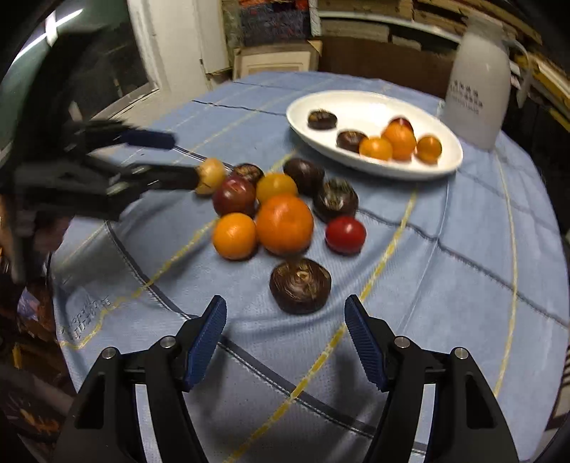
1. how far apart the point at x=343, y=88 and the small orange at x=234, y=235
0.515 m.
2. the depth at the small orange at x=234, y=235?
0.159 m.
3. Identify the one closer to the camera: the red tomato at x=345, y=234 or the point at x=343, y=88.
The red tomato at x=345, y=234.
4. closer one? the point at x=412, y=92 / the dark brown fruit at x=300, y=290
The dark brown fruit at x=300, y=290.
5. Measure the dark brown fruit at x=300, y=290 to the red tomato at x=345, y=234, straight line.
0.055 m.
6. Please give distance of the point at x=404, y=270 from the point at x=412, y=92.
0.605 m.
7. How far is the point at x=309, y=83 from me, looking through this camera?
0.485 m.
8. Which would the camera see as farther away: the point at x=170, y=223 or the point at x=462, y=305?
The point at x=170, y=223.
